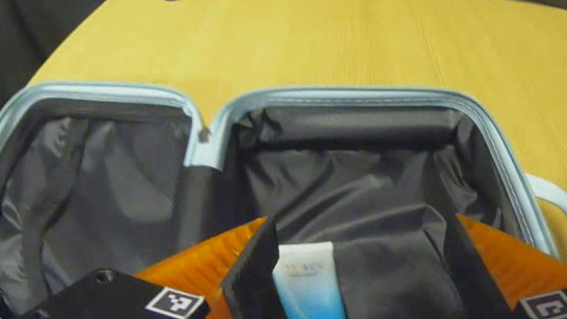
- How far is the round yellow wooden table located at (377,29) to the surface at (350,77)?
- About 12.6 centimeters apart.
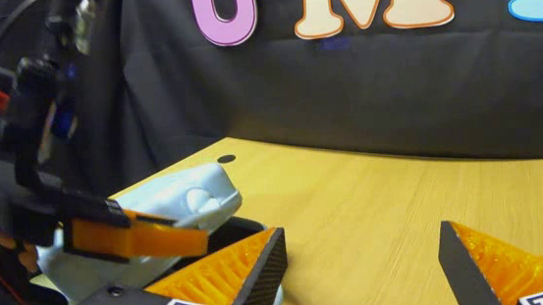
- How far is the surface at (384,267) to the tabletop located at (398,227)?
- About 10.4 centimeters apart.
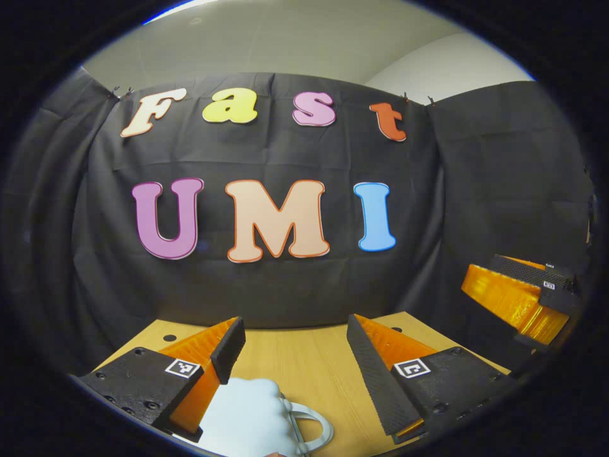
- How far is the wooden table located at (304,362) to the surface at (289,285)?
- About 30.1 centimeters apart.
